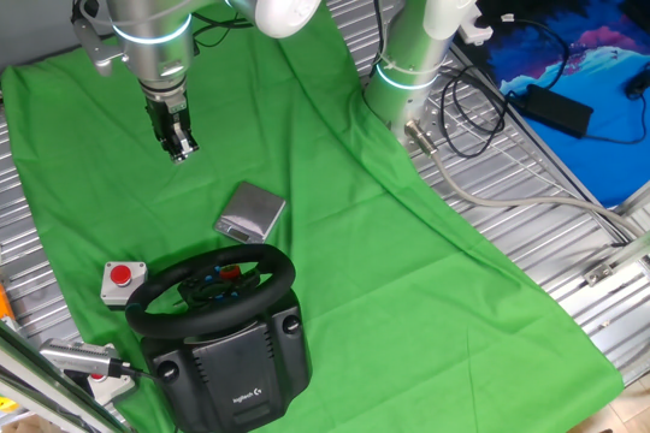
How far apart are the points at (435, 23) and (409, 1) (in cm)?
5.6
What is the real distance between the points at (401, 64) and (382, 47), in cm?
5.6
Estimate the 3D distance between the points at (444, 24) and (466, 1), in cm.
4.7
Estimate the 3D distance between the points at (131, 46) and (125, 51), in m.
0.020
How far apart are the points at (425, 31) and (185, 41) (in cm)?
45.2
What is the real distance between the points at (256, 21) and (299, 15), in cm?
4.9
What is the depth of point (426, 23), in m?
0.928
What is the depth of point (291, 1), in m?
0.618
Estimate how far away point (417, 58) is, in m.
1.005
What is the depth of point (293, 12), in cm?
63.2
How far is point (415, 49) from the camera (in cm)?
98.9
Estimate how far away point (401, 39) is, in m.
0.991
